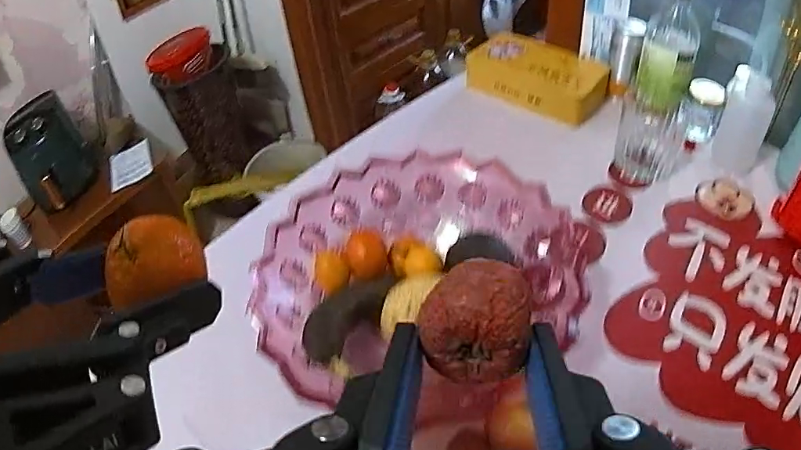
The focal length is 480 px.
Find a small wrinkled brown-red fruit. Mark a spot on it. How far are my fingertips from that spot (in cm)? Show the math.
Where the fingertips would meet: at (476, 343), depth ≈ 12.9 cm
Small wrinkled brown-red fruit: at (477, 317), depth ≈ 10.6 cm
Ahead = object depth - fingertip depth = 10.6 - 12.9 = -2.3 cm
Right of the fingertips ≈ 0.0 cm
Down from the fingertips ≈ -1.3 cm
Straight-line distance = √(ahead² + right² + down²) = √((-2.3)² + 0.0² + (-1.3)²) = 2.6 cm
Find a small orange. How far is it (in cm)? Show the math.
Position in the image: (363, 250)
Edges: (355, 231), (376, 276)
Size in the image = √((376 - 355)² + (276 - 231)²) = 50 px
Physical size ≈ 4.4 cm
Distance from the camera = focal length · physical size / size in the image = 480 · 4.4 / 50 = 42.2 cm
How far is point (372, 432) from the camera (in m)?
0.079
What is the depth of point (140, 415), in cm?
9.0
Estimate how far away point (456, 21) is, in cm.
175.0
